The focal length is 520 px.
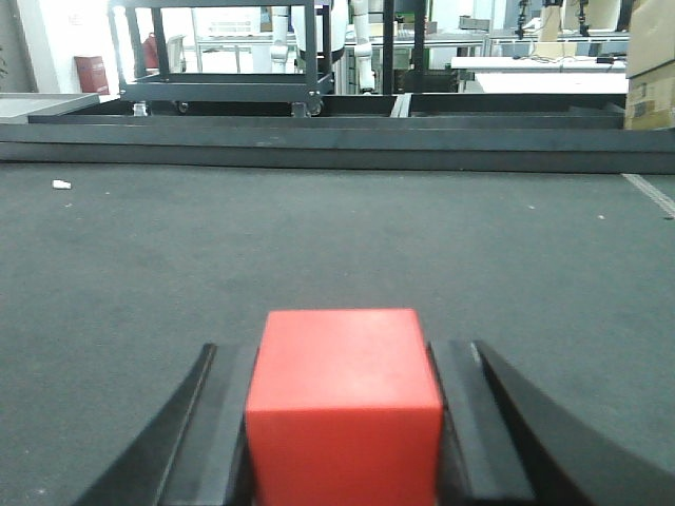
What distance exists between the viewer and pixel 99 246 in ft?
2.274

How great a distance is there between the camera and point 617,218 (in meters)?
0.726

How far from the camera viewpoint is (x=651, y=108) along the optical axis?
36.12 inches

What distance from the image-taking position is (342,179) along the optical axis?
91.6 cm

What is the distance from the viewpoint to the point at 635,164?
88.1 cm

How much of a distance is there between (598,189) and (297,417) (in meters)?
0.861

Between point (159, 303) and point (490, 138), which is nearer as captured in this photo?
point (159, 303)

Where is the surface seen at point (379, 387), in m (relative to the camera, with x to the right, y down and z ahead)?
(0.007, 0.027, 0.090)

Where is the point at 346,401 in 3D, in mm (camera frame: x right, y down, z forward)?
(1, 28, 87)

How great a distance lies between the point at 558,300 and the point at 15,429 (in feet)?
1.650

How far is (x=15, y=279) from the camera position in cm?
61.2

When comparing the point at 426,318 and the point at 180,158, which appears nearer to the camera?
the point at 426,318

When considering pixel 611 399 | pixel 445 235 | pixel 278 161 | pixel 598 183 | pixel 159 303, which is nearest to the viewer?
pixel 611 399

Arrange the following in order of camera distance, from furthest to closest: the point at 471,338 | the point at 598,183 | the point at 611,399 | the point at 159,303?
the point at 598,183
the point at 159,303
the point at 471,338
the point at 611,399

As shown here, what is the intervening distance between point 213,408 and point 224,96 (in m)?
1.603

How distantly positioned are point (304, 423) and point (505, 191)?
804mm

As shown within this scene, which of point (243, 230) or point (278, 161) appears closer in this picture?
point (243, 230)

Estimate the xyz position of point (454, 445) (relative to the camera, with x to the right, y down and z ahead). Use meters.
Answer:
(0.018, 0.033, 0.082)

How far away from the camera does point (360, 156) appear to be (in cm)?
95.3

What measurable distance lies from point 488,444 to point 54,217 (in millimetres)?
843

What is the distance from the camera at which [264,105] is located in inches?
67.20

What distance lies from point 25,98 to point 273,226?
146.7 centimetres

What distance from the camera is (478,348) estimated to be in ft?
0.344
